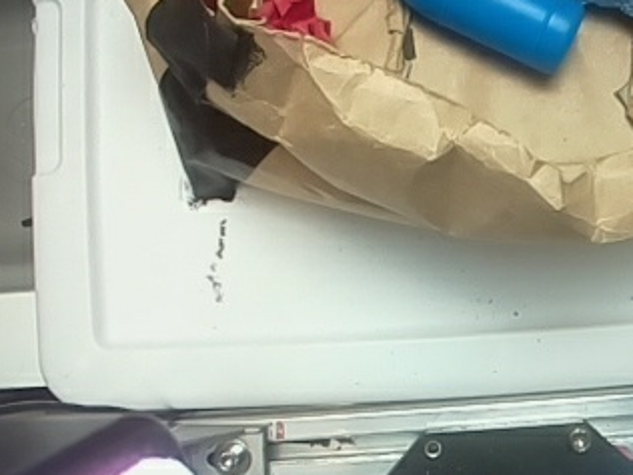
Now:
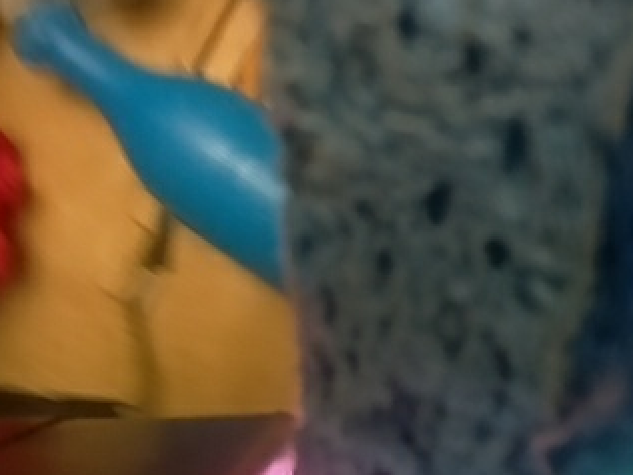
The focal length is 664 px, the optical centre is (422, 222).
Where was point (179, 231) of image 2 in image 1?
[416, 35]
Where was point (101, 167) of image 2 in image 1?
[366, 10]
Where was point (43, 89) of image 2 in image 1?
out of view
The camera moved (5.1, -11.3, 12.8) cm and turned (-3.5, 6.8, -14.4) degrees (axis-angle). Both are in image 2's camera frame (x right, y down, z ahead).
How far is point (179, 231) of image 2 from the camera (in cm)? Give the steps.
In image 1: (416, 35)
Lens distortion: small
Corrected for the turn = (416, 35) rotated by (3.5, -6.8, 14.4) degrees = (390, -16)
Disparity in y = -16 − 231 = -247 px
Pixels from centre = -16 − 222 = -238 px
Depth = (focal length × move down − pixels from centre × move ahead) ÷ disparity = (664 × (-11.3) − (-238) × 12.8) ÷ (-247) = (-7503.2 − (-3046.4)) ÷ (-247) = -4456.8 ÷ (-247) = 18.0 cm
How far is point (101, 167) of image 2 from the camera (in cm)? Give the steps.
In image 1: (366, 10)
Lens distortion: small
Corrected for the turn = (366, 10) rotated by (3.5, -6.8, 14.4) degrees = (346, -56)
Disparity in x = 346 − 101 = 245 px
Pixels from centre = 346 − 422 = -76 px
Depth = (focal length × move right − pixels from centre × move ahead) ÷ disparity = (664 × 5.1 − (-76) × 12.8) ÷ 245 = (3386.4 − (-972.8)) ÷ 245 = 4359.2 ÷ 245 = 17.8 cm
